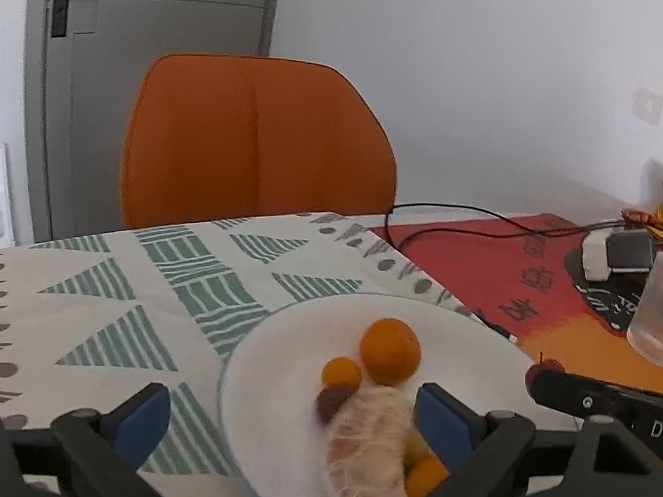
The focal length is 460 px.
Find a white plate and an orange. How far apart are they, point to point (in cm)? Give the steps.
White plate: at (270, 380), depth ≈ 24.7 cm
Orange: at (390, 346), depth ≈ 27.0 cm
Offset in the image plane ≈ 7.2 cm
Depth offset = 27.0 - 24.7 = 2.3 cm
Straight-line distance = √(offset in the image plane² + depth offset²) = √(7.2² + 2.3²) = 7.6 cm
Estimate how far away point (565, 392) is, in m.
0.171
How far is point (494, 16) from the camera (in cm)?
76.5
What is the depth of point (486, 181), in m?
0.890
